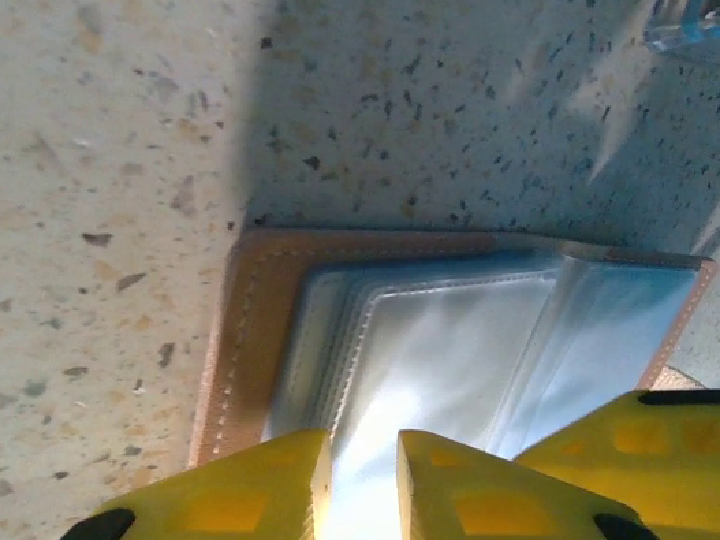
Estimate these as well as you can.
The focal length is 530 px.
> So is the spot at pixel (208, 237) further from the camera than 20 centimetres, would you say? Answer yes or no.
No.
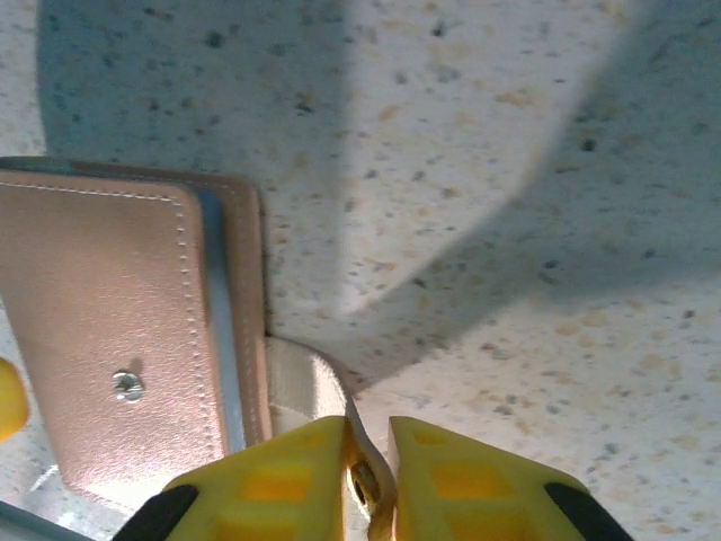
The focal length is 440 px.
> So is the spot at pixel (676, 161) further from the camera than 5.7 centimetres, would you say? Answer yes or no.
Yes.
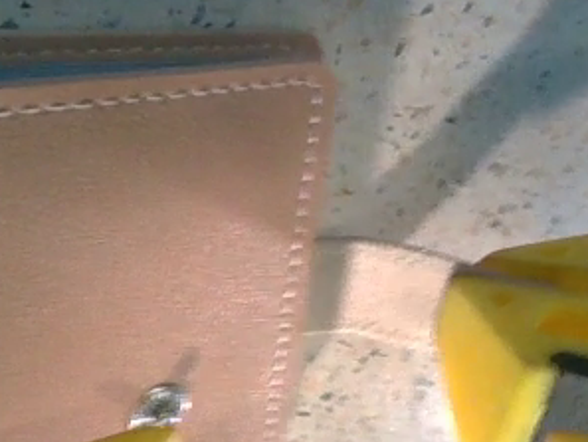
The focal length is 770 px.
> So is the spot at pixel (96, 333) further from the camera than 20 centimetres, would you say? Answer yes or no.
No.
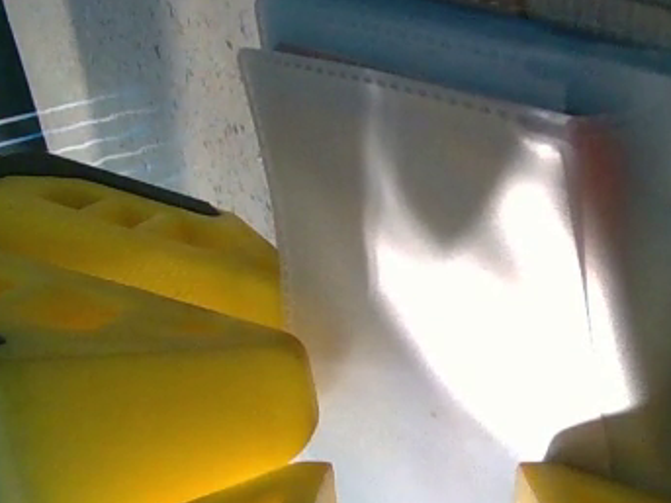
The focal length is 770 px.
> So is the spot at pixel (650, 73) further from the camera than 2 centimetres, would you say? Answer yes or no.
Yes.
